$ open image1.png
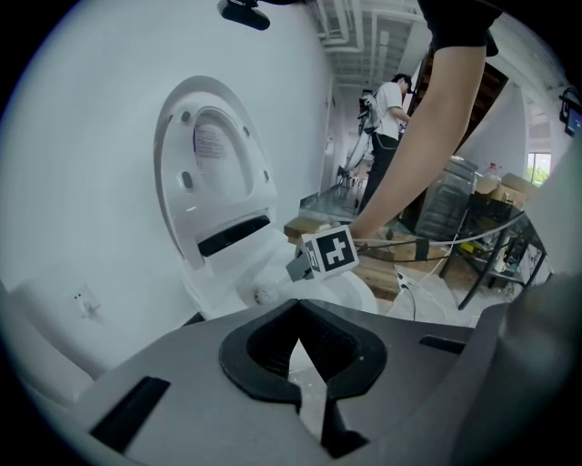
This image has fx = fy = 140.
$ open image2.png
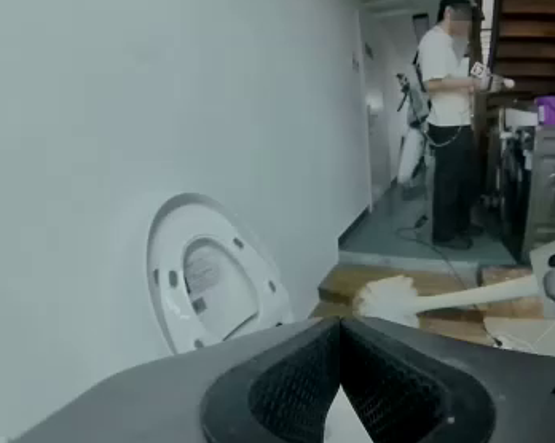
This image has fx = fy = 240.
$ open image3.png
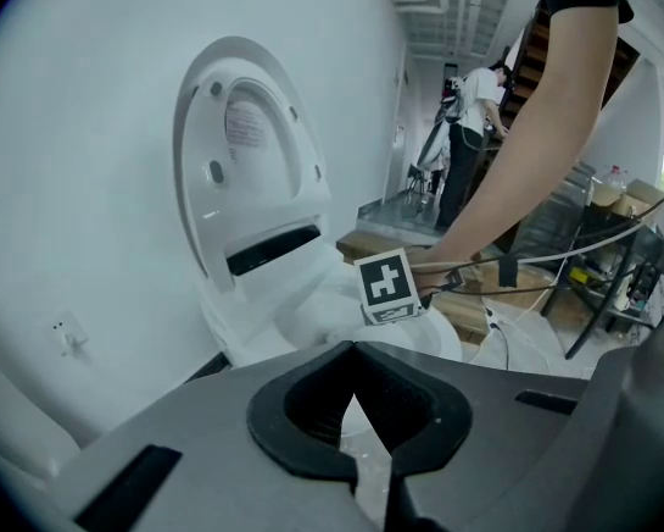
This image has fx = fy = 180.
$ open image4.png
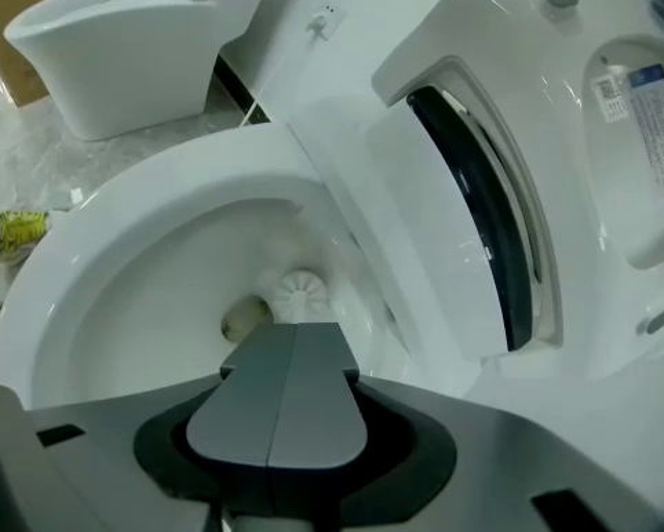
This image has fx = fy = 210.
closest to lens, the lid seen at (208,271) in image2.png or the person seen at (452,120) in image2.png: lid
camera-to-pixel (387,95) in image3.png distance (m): 1.337
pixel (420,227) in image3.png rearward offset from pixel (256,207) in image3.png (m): 1.190
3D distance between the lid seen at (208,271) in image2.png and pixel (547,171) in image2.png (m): 1.720
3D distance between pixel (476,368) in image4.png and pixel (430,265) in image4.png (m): 0.172
